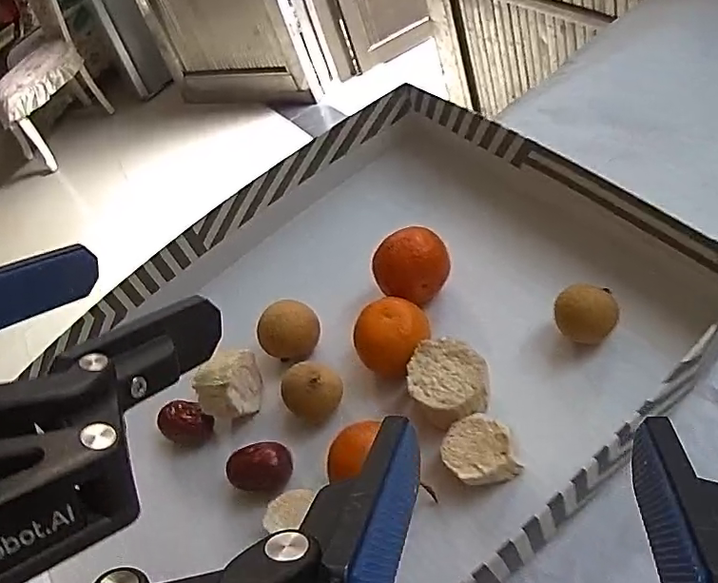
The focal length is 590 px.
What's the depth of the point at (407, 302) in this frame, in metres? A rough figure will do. approximately 0.24 metres
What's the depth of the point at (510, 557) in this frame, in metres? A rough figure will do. approximately 0.16 metres
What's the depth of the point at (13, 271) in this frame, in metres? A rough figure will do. approximately 0.16 metres
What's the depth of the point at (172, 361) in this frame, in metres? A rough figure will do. approximately 0.14 metres
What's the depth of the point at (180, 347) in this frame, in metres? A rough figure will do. approximately 0.15 metres
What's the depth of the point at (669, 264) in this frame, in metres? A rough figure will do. approximately 0.21 metres
